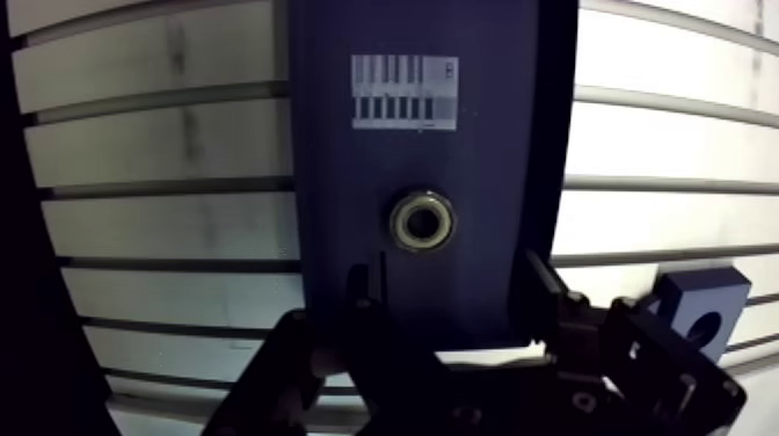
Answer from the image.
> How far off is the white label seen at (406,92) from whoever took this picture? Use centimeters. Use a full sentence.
Relative to the camera, the white label seen at (406,92) sits at a depth of 20.4 centimeters.
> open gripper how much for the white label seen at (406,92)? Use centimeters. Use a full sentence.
To fit around the white label seen at (406,92), the fingers should spread 5.0 centimeters.
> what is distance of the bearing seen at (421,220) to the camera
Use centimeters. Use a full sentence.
In camera coordinates, the bearing seen at (421,220) has a depth of 22.6 centimeters.
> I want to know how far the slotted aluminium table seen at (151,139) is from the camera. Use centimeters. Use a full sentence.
The estimated depth of the slotted aluminium table seen at (151,139) from the camera is 21.9 centimeters.
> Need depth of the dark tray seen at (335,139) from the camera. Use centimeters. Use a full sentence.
In this image, the depth of the dark tray seen at (335,139) is roughly 21.3 centimeters.
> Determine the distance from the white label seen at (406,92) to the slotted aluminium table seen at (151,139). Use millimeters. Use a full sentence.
The 3D distance between the white label seen at (406,92) and the slotted aluminium table seen at (151,139) comes to 138 millimeters.
